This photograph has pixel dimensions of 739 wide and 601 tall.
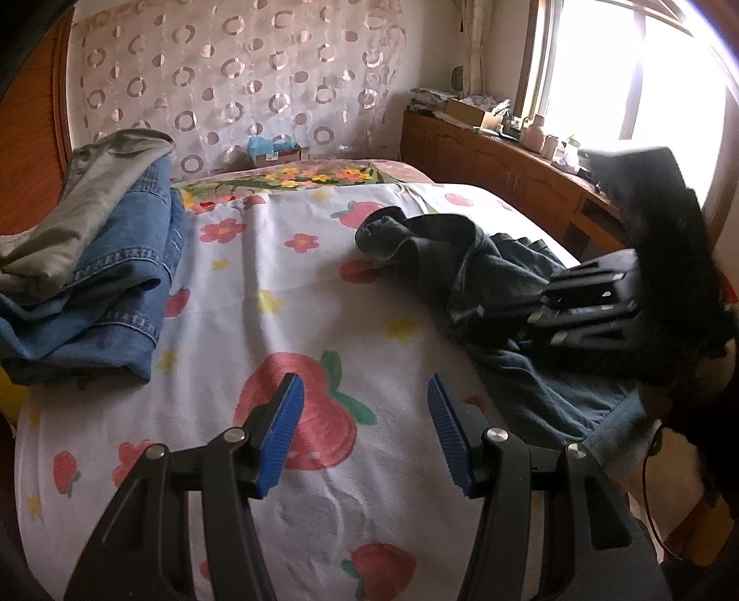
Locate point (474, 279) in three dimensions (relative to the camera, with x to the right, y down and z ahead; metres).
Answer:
(0.082, -0.021, 0.206)

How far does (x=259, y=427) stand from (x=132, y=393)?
13.7 centimetres

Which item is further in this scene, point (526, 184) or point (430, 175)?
point (430, 175)

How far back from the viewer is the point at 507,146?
3.904 feet

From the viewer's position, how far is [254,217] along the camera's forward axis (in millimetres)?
298

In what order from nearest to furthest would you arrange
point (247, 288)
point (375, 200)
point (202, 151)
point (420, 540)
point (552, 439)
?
point (420, 540), point (552, 439), point (247, 288), point (375, 200), point (202, 151)

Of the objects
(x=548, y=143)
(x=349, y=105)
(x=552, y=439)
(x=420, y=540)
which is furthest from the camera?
(x=349, y=105)

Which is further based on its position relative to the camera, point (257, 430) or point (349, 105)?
point (349, 105)

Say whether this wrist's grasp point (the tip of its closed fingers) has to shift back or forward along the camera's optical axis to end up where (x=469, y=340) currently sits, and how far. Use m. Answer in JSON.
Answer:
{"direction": "forward", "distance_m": 0.058}

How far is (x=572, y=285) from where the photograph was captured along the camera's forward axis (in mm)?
151

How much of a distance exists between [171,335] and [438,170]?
193.3 centimetres

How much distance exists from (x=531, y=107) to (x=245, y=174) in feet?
6.005

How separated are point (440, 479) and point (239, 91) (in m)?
2.032

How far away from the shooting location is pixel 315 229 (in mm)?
293

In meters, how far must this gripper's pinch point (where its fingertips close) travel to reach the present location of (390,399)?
0.042

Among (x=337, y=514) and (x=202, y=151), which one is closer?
(x=337, y=514)

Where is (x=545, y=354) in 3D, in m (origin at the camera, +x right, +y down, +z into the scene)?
(0.093, 0.025, 0.125)

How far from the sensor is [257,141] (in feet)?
5.057

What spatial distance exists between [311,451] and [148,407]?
0.366ft

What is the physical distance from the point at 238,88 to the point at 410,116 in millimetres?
1255

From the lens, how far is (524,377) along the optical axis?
0.527 feet

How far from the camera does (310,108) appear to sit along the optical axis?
1.551m

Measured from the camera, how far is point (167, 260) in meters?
0.189

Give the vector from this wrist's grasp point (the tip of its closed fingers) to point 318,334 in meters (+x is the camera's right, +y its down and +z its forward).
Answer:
(-0.033, -0.015, 0.063)

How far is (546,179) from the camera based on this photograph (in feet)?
3.460

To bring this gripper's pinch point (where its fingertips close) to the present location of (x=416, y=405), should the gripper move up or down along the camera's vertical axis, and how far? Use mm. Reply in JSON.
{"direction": "down", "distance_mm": 25}

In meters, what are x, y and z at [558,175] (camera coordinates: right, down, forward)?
(0.881, -0.606, 0.989)
